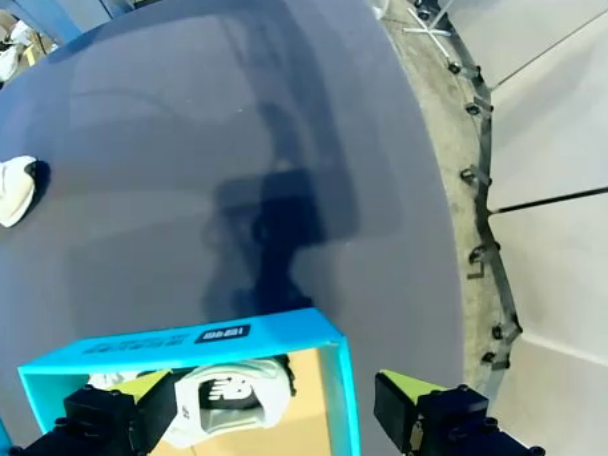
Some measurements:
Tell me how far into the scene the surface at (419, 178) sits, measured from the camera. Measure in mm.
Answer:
396 mm
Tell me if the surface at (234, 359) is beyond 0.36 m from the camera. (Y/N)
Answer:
N
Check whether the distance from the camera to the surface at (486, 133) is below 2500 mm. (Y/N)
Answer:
Y
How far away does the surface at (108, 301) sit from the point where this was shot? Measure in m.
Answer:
0.317 m
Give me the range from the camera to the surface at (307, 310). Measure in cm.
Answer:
33.6 cm
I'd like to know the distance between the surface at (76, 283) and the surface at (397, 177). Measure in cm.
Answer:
50.1 cm
